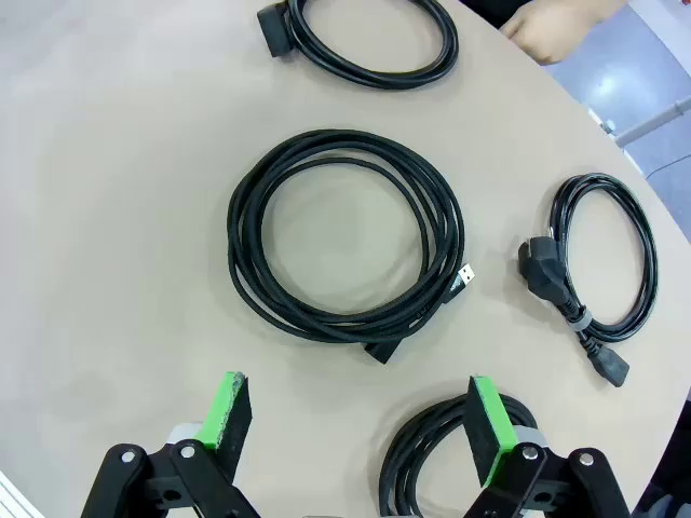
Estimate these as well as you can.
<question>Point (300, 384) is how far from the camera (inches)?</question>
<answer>Somewhere near 10 in.</answer>
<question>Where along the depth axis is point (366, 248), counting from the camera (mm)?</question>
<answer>266 mm or so.</answer>
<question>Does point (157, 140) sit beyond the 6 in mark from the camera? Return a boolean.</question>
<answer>true</answer>
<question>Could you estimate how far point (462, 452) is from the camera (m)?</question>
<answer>I'd estimate 0.26 m.</answer>
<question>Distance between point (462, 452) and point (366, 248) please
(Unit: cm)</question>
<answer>Straight line: 17 cm.</answer>
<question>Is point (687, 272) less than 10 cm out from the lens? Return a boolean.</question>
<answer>false</answer>
